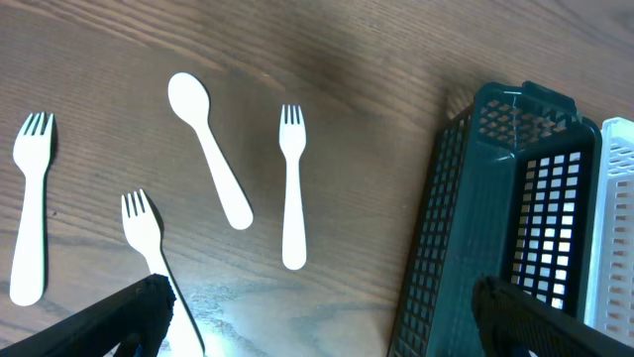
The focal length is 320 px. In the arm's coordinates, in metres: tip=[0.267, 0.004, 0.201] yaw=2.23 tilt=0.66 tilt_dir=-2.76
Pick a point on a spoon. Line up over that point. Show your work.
Spoon: at (188, 95)
Going straight down, the gripper lands at: (271, 252)
Offset right in the image ≈ -0.084 m
Offset up in the image ≈ 0.146 m
Image right, in the arm's axes = (cos(yaw), sin(yaw)) = (cos(2.23), sin(2.23)) = (-0.612, 0.790)
Image up, in the arm's axes = (-sin(yaw), cos(yaw)) = (-0.790, -0.612)
Move = offset right × image right + offset up × image up = -0.084 × (-0.612, 0.790) + 0.146 × (-0.790, -0.612) = (-0.064, -0.156) m
New position = tip + move = (0.267, 0.004) + (-0.064, -0.156) = (0.203, -0.152) m
Length of the move = √((-0.064)² + (-0.156)²) = 0.169 m
Lined up before the move (within 0.02 m)? 0.169 ≥ 0.02, so no
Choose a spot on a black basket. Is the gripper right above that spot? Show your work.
Black basket: at (505, 223)
Going straight down, the gripper lands at: (271, 252)
Offset right in the image ≈ 0.251 m
Offset up in the image ≈ 0.031 m
Image right, in the arm's axes = (cos(yaw), sin(yaw)) = (cos(2.23), sin(2.23)) = (-0.612, 0.790)
Image up, in the arm's axes = (-sin(yaw), cos(yaw)) = (-0.790, -0.612)
Move = offset right × image right + offset up × image up = 0.251 × (-0.612, 0.790) + 0.031 × (-0.790, -0.612) = (-0.178, 0.179) m
New position = tip + move = (0.267, 0.004) + (-0.178, 0.179) = (0.089, 0.183) m
Length of the move = √((-0.178)² + 0.179²) = 0.252 m
Lined up (within 0.02 m)? 0.252 ≥ 0.02, so no
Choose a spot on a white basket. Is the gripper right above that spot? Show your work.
White basket: at (610, 284)
Going straight down, the gripper lands at: (271, 252)
Offset right in the image ≈ 0.368 m
Offset up in the image ≈ -0.033 m
Image right, in the arm's axes = (cos(yaw), sin(yaw)) = (cos(2.23), sin(2.23)) = (-0.612, 0.790)
Image up, in the arm's axes = (-sin(yaw), cos(yaw)) = (-0.790, -0.612)
Move = offset right × image right + offset up × image up = 0.368 × (-0.612, 0.790) + (-0.033) × (-0.790, -0.612) = (-0.199, 0.311) m
New position = tip + move = (0.267, 0.004) + (-0.199, 0.311) = (0.068, 0.315) m
Length of the move = √((-0.199)² + 0.311²) = 0.369 m
Lined up (within 0.02 m)? 0.369 ≥ 0.02, so no
